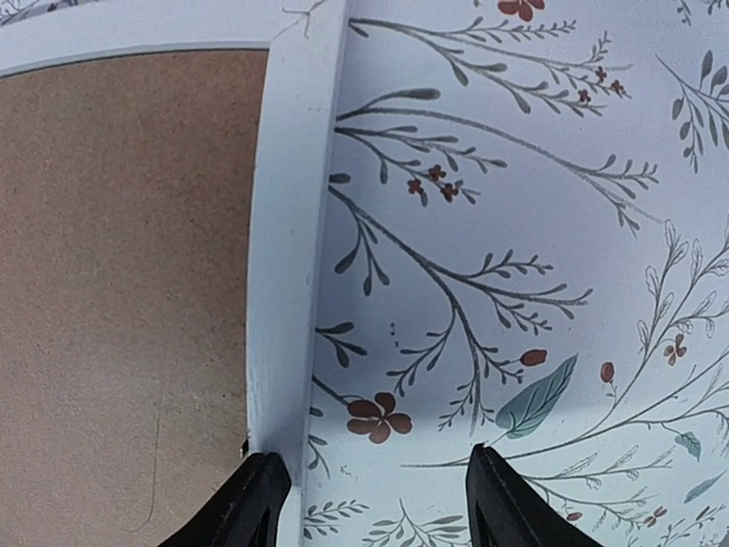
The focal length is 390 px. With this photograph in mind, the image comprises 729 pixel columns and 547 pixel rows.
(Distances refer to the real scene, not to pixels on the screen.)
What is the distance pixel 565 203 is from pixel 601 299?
0.106 ft

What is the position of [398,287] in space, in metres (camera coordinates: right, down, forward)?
(0.008, 0.004, 0.100)

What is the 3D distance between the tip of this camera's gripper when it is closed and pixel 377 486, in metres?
0.028

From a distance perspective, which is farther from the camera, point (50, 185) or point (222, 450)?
point (222, 450)

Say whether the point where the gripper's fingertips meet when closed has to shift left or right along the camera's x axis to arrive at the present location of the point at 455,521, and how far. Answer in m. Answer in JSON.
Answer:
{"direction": "right", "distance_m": 0.031}

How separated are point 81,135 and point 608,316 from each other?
0.161 meters

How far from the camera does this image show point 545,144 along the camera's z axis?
3.63 inches

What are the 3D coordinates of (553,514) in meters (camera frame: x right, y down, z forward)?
(0.036, 0.046, 0.058)

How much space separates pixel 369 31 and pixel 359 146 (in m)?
0.031

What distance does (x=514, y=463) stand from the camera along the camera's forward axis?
115mm

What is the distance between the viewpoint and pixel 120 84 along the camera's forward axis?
7.9cm

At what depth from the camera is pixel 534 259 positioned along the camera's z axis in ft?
0.325

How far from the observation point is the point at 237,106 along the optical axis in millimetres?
84

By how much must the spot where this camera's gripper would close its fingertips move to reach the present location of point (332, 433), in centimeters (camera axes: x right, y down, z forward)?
(-1.2, -0.4, 1.6)

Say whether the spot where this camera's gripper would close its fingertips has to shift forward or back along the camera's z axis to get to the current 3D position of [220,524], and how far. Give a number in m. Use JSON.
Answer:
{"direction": "back", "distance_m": 0.033}

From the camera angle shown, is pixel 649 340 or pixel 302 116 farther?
pixel 649 340

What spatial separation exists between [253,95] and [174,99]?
0.067 ft

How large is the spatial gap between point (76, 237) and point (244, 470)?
3.00 inches

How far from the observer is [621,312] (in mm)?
104

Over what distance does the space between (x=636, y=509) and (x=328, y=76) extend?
21.2cm

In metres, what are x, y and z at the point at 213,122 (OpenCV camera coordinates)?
(-0.037, -0.036, 0.084)

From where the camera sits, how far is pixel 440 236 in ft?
0.319

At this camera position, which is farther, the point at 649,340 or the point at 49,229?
the point at 649,340

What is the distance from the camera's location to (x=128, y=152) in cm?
8.3

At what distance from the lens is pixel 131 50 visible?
0.251ft
